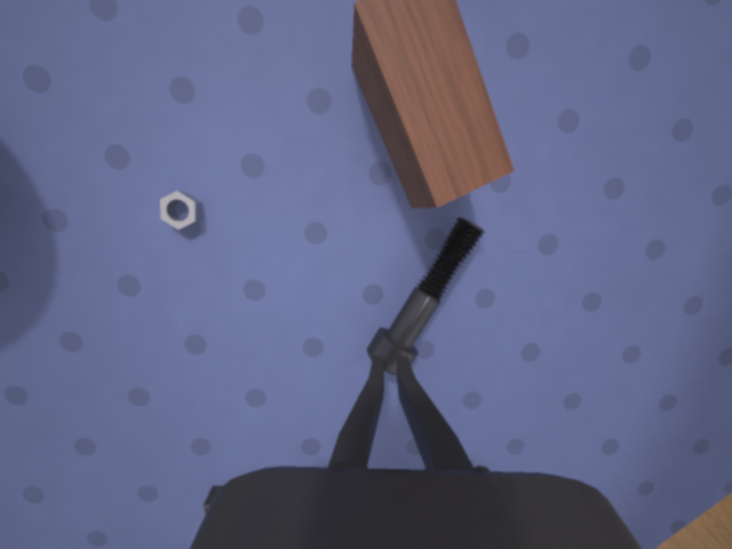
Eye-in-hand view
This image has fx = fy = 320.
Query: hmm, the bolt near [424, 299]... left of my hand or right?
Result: right
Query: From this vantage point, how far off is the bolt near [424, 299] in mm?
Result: 160 mm
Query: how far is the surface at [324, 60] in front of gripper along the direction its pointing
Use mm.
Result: 53 mm
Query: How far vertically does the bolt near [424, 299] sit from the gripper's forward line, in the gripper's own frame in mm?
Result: 26 mm up
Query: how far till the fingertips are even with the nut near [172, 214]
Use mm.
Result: 31 mm
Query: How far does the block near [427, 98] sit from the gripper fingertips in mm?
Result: 112 mm
